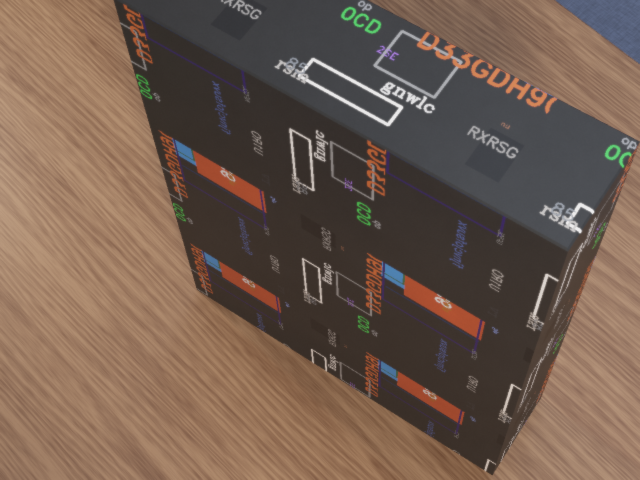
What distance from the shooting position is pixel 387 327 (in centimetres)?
57.5

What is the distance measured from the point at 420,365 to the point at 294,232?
9.6cm

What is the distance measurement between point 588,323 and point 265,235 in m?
0.222

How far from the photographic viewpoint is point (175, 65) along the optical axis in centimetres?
48.6

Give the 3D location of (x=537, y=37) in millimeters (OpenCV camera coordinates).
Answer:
(142, -132, 789)

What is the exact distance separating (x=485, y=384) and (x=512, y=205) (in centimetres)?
15.6

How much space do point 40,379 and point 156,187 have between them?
138 millimetres

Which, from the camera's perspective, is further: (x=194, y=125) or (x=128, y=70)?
(x=128, y=70)

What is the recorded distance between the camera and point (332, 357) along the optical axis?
0.660 m

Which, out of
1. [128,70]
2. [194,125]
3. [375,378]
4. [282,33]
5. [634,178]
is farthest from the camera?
[128,70]

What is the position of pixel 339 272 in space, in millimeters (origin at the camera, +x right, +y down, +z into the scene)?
(9, 15, 556)

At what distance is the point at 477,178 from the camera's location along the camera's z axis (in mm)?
429

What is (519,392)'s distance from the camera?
541 millimetres

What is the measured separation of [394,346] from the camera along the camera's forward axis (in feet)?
1.935

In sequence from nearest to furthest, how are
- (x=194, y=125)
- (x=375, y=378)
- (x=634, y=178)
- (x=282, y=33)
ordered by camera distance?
(x=282, y=33), (x=194, y=125), (x=375, y=378), (x=634, y=178)

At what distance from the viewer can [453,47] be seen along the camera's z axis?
0.455 meters

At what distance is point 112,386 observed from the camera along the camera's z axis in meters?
0.687

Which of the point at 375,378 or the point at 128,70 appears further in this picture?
the point at 128,70

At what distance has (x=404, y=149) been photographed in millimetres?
436

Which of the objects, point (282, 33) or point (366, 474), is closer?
point (282, 33)

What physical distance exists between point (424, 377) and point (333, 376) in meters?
0.098

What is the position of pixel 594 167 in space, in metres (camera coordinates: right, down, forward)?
(0.097, -0.026, 0.430)

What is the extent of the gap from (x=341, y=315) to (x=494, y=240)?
0.171 m
